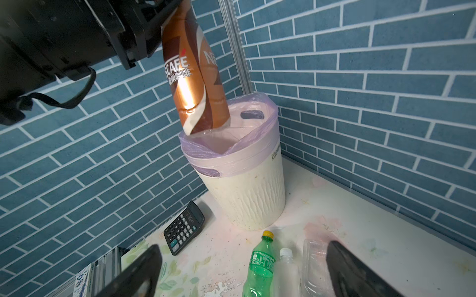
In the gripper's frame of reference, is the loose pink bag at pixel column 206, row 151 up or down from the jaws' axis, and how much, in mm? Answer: 69 millimetres down
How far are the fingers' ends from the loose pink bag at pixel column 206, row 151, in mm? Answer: 285 millimetres
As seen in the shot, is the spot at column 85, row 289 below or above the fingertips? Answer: below
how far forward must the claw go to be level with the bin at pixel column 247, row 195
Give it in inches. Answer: 10.9 inches
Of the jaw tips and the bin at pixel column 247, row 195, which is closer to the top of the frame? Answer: the bin at pixel column 247, row 195
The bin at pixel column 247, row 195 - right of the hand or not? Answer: yes
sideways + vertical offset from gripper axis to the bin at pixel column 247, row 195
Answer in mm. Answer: 18 millimetres right and 190 millimetres down
